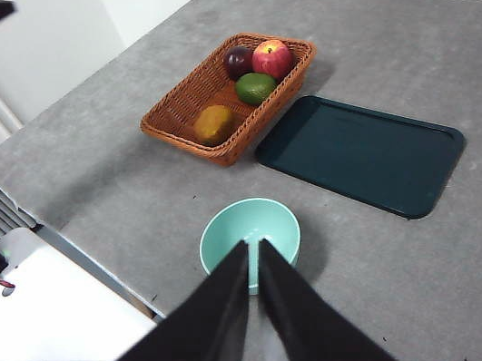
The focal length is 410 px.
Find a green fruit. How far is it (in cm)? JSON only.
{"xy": [255, 88], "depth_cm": 67.1}
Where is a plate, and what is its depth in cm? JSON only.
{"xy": [359, 155], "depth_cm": 58.6}
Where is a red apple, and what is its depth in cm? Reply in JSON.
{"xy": [271, 59], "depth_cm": 68.4}
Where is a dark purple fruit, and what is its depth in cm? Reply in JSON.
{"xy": [240, 61], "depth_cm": 72.2}
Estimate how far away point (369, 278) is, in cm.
46.4
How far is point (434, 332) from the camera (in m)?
0.409
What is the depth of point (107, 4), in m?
1.614
